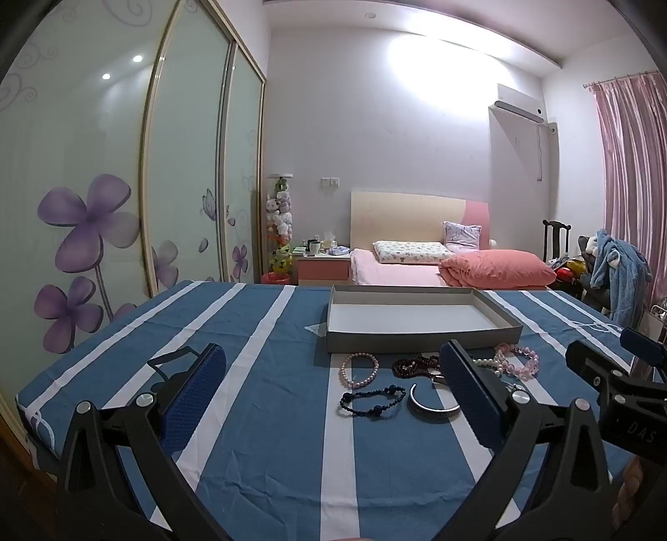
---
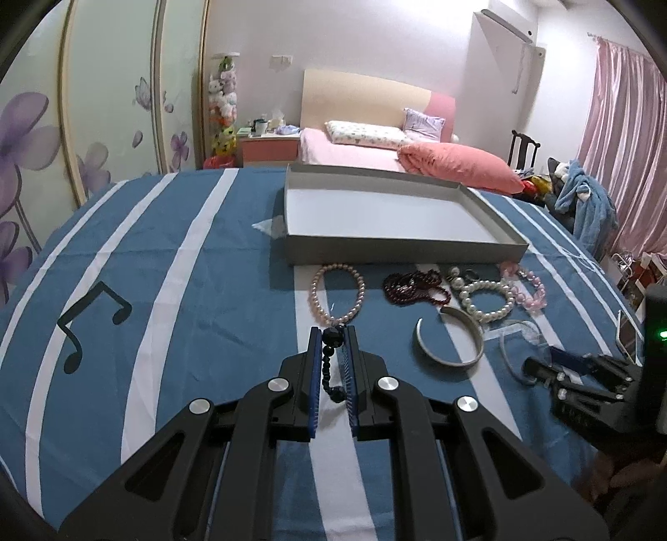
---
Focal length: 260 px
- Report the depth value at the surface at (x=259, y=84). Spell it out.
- one hundred sixty-eight centimetres
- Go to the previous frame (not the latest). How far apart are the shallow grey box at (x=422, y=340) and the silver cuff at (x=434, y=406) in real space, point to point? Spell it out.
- eleven centimetres
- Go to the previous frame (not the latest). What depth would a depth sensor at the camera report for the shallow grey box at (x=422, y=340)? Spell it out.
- thirty-three centimetres
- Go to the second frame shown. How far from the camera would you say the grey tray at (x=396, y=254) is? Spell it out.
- twenty-five centimetres
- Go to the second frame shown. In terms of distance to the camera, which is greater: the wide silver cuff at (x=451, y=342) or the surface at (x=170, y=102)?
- the surface at (x=170, y=102)
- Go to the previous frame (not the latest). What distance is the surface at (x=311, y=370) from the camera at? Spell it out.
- thirty-one centimetres
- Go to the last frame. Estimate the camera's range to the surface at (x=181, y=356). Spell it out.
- sixteen centimetres
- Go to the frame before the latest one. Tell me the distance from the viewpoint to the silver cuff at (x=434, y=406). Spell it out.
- twenty-four centimetres
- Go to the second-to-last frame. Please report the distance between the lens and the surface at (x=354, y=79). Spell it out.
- two hundred six centimetres
